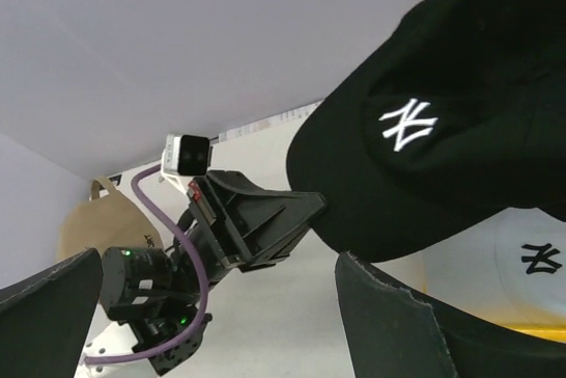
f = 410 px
[INFO] required lateral move for the white hat at pixel (500, 271): right
[INFO] range to the black hat at pixel (440, 136): 26.3cm
[INFO] the white hat at pixel (500, 271) approach depth from the jaw tips: 14.7cm
